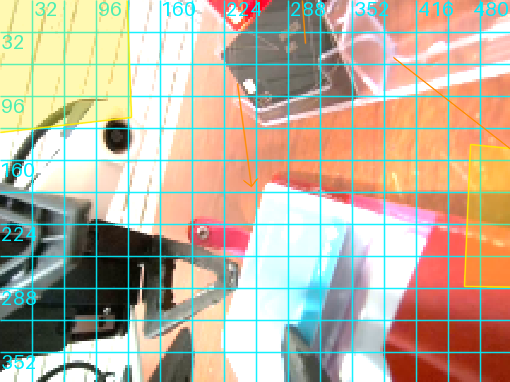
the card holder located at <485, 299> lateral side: right
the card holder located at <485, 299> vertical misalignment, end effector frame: 3.9 cm up
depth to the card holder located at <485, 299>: 6.2 cm
